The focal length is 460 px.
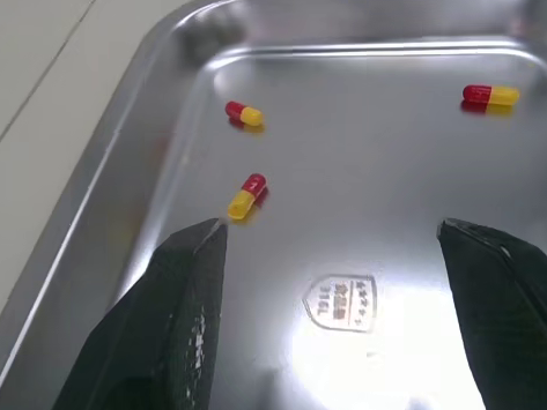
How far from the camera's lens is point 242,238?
179 mm

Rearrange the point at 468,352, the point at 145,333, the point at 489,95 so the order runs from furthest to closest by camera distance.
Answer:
the point at 489,95
the point at 468,352
the point at 145,333

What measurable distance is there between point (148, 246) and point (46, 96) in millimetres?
121

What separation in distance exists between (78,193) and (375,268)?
0.112 metres

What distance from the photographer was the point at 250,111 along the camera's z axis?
0.677 feet

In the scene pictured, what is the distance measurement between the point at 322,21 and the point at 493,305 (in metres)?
0.180

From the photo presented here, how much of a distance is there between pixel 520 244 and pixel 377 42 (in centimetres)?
16.9

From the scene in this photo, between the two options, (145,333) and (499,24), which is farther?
(499,24)

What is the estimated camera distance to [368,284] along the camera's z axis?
0.159 meters

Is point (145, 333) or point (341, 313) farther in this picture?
point (341, 313)

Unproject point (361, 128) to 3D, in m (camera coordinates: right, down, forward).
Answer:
(0.039, -0.034, 0.199)

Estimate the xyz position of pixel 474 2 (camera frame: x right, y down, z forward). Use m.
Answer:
(0.091, -0.092, 0.197)

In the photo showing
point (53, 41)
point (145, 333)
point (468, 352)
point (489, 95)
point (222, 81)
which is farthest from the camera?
point (53, 41)

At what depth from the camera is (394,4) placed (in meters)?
0.206

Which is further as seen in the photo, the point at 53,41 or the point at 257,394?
the point at 53,41

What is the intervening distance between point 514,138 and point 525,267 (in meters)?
0.133

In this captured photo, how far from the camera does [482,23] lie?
7.98 inches

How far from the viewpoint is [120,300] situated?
70 mm

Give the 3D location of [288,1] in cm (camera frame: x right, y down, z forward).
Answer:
(0.7, -9.9, 21.7)

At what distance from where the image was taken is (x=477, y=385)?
0.084 m

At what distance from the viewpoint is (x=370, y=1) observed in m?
0.209

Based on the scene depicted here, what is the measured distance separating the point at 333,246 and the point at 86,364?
0.389 ft

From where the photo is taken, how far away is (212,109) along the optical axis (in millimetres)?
221
